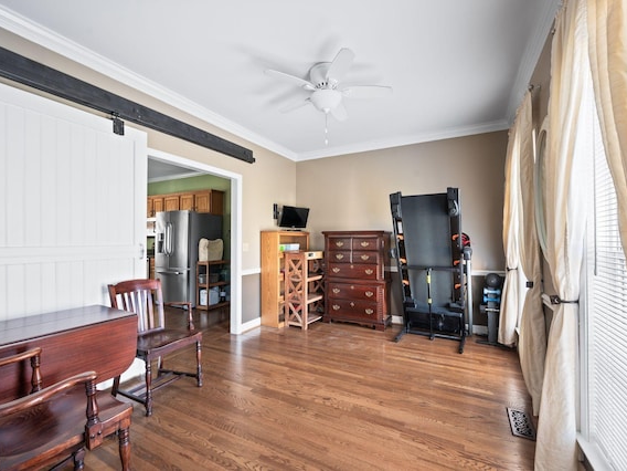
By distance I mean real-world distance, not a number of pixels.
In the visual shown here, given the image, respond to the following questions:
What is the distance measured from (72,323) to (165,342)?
2.18 ft

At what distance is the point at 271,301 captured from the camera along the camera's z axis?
14.1 ft

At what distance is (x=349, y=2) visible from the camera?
1.84 metres

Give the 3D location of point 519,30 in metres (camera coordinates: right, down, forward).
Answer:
(1.50, -1.49, 2.09)

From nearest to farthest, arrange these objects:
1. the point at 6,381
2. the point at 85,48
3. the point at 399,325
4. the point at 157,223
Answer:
the point at 6,381 < the point at 85,48 < the point at 399,325 < the point at 157,223

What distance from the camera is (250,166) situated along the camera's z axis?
4.20 m

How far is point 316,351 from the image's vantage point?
3304mm

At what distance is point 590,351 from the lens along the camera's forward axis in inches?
58.6

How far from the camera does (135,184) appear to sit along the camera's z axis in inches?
104

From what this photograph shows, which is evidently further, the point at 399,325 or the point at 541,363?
the point at 399,325

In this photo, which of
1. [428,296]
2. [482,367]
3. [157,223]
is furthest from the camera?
[157,223]

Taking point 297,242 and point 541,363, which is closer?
point 541,363

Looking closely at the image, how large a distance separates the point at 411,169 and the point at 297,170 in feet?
6.59

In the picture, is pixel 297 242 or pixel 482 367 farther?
pixel 297 242

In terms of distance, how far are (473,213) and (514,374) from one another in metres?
2.05

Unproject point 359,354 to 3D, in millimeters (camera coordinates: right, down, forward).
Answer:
(508, 1321, 3189)

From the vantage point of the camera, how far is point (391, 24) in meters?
2.03

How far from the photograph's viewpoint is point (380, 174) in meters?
4.50

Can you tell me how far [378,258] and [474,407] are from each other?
84.5 inches

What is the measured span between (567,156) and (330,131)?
119 inches

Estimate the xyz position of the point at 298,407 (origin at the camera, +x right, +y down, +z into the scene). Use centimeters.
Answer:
(-11, 131, 218)

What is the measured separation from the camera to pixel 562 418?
56.2 inches

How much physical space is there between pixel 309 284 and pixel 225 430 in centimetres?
277
